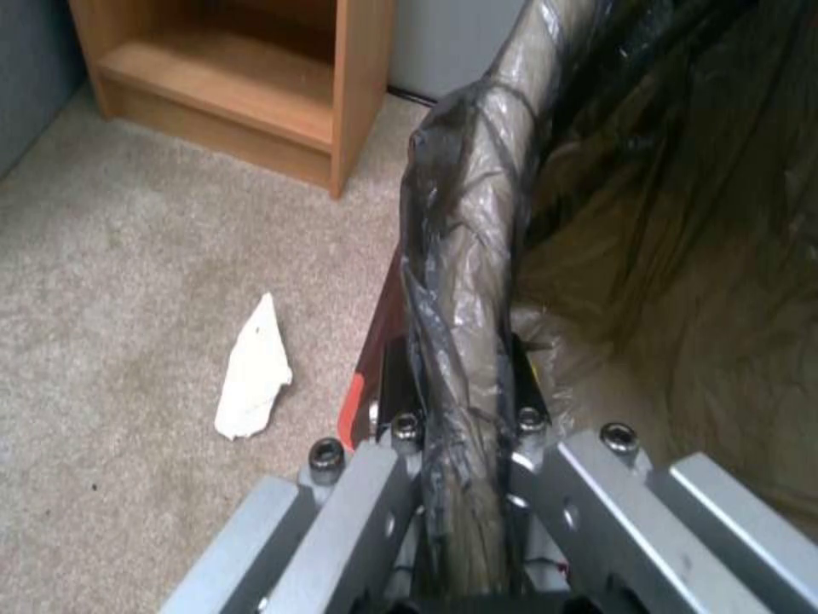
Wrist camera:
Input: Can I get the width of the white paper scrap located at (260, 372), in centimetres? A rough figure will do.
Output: 7 centimetres
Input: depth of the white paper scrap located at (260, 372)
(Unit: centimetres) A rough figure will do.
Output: 44 centimetres
